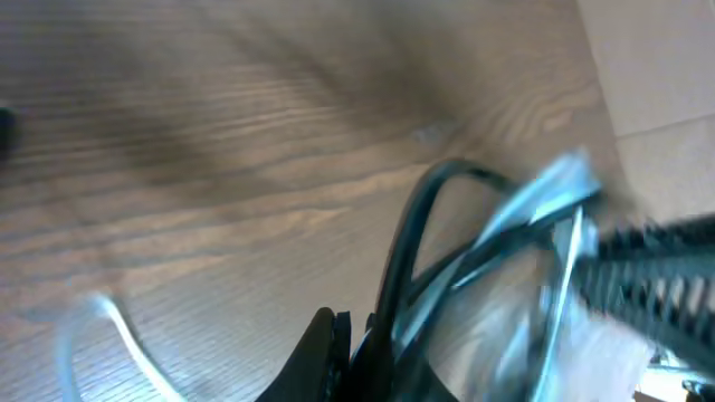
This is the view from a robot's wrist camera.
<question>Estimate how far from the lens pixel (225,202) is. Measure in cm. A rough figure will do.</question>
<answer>~25 cm.</answer>
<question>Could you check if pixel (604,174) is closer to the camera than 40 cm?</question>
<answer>No.</answer>
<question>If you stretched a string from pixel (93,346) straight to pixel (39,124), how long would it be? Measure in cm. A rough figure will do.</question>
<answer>~12 cm.</answer>
